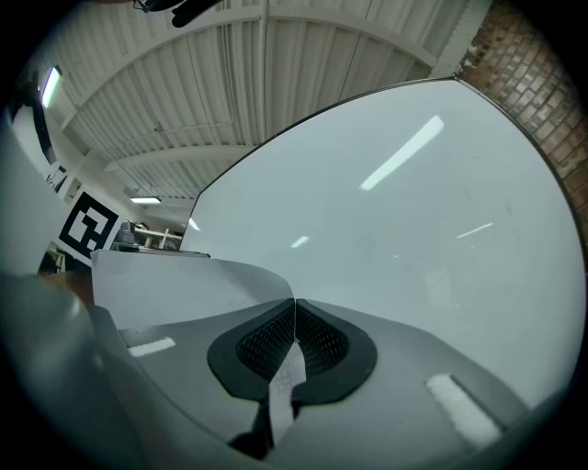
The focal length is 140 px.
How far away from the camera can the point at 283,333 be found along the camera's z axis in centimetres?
8.6

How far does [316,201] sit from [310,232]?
5.1cm

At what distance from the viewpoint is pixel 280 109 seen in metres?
1.201

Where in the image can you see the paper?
[184,285]

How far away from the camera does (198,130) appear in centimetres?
136.6

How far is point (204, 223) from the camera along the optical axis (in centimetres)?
47.1

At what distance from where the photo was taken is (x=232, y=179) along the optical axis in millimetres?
460

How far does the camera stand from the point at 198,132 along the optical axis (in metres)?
1.393

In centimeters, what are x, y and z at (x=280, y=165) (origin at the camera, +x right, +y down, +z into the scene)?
(-3.4, -15.9, 30.7)

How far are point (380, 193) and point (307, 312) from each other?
162mm

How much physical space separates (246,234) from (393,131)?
0.335 m

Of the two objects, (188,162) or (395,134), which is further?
(188,162)

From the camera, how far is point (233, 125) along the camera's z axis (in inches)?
53.50

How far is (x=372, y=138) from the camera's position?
0.190 m

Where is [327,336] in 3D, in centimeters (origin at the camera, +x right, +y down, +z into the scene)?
(1.9, 6.0, 6.8)

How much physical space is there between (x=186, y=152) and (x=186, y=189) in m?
1.281

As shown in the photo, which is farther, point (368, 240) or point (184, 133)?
point (184, 133)

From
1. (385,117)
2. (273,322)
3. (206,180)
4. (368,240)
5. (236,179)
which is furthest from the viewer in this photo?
(206,180)
